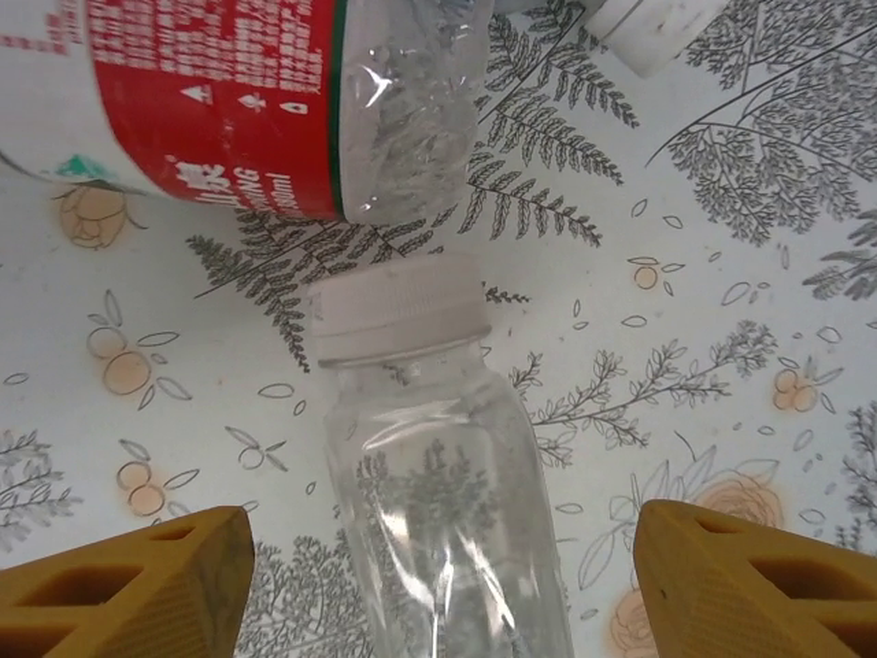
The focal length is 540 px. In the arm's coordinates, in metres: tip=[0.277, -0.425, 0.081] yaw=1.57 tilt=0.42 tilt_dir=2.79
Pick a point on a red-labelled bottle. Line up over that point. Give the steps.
Red-labelled bottle: at (219, 110)
Spot straight below the gripper: (408, 438)
Gap right in the image ≈ -0.036 m
Gap up in the image ≈ 0.073 m
Image right, in the arm's axes = (cos(yaw), sin(yaw)) = (cos(1.57), sin(1.57)) = (0.001, 1.000)
Image up, in the arm's axes = (-sin(yaw), cos(yaw)) = (-1.000, 0.001)
Move = gap right × image right + gap up × image up = -0.036 × (0.001, 1.000) + 0.073 × (-1.000, 0.001) = (-0.073, -0.036) m
Goal = tip + move = (0.277, -0.425) + (-0.073, -0.036) = (0.204, -0.461) m
Length of the move = √((-0.073)² + (-0.036)²) = 0.081 m
Already lined up (within 0.02 m)? 0.081 ≥ 0.02, so no
